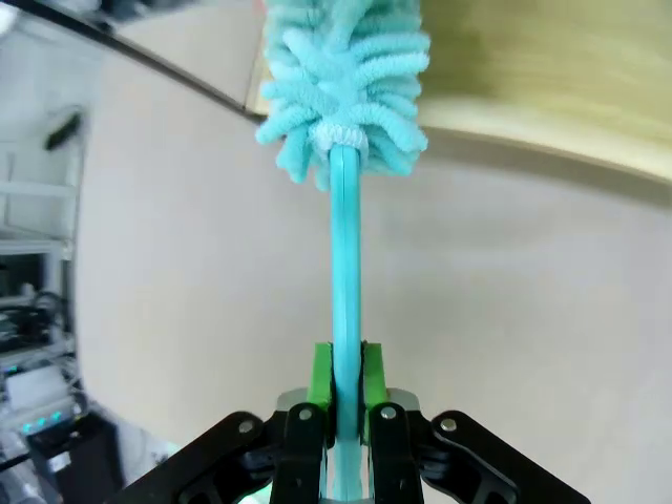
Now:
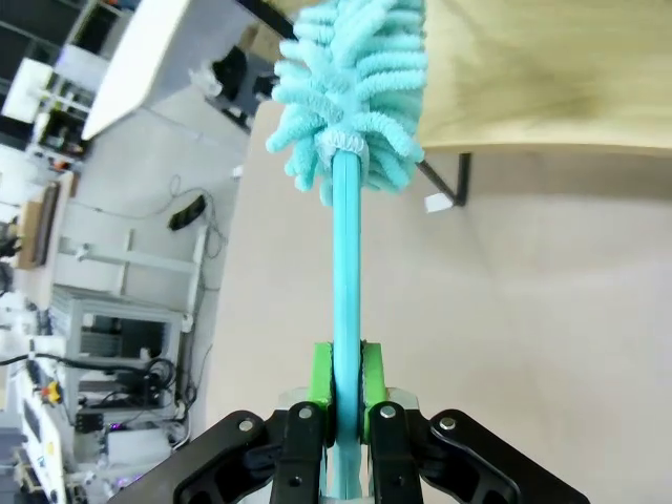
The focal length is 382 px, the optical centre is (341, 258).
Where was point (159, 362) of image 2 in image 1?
[44, 296]
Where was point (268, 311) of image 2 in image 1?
[125, 263]
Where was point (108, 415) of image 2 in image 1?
[5, 360]
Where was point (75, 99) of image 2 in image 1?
out of view
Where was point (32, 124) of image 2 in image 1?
out of view
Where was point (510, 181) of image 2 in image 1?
hidden
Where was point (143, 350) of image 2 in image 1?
[27, 286]
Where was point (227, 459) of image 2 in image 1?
on the gripper
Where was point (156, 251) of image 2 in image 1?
[35, 175]
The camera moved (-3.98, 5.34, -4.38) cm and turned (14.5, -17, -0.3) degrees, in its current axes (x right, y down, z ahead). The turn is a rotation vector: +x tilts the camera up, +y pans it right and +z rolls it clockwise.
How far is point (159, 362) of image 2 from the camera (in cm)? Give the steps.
In image 1: (44, 296)
Lens distortion: too large to triangulate
Depth ≈ 175.3 cm
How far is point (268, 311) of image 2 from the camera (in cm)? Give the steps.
In image 1: (125, 263)
Lens distortion: too large to triangulate
Depth ≈ 55.7 cm
